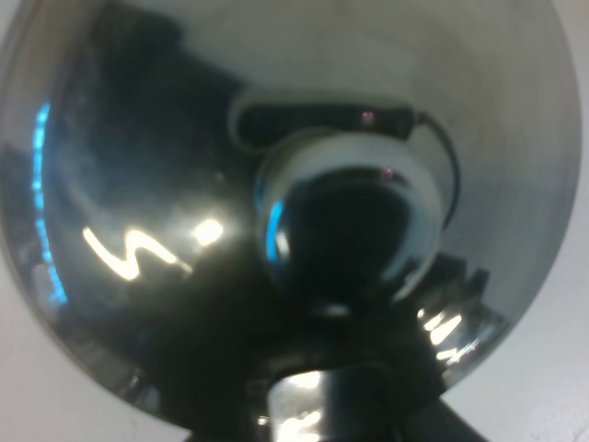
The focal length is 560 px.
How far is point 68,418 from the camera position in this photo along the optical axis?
0.572 ft

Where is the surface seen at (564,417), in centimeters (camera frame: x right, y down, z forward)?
(10.5, 7.7, 22.2)

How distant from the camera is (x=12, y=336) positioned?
0.16 meters

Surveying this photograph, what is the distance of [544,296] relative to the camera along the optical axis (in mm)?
205

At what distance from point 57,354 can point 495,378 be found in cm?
15.1

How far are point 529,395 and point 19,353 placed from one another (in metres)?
0.18

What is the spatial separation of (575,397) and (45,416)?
0.19 metres

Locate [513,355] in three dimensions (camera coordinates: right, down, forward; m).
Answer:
(0.080, 0.049, 0.209)

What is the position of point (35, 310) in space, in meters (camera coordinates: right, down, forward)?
(-0.074, 0.025, 0.161)

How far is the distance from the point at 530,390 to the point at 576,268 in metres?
0.05

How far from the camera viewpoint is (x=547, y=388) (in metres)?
0.22

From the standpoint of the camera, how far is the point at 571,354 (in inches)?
8.45

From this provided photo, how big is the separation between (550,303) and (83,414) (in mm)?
164

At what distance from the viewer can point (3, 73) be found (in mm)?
146

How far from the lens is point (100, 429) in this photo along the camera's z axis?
0.18 meters

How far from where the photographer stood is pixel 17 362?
16.5cm

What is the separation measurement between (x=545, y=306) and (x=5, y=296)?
178mm

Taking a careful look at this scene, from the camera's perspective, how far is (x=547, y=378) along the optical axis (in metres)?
0.21
